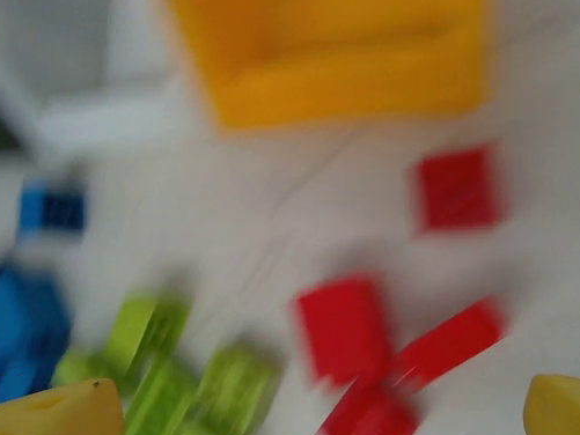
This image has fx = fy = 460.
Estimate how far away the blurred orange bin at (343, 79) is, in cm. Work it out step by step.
Physical size ~ 12.2 cm
Opposite edges: (183, 40), (489, 40)
Size in the image = 489 - 183 = 306 px
Distance = focal length * physical size / size in the image = 460 * 12.2 / 306 = 18.3 cm
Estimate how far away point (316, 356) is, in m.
0.188
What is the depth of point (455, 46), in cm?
16.7
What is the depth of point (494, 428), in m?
0.187
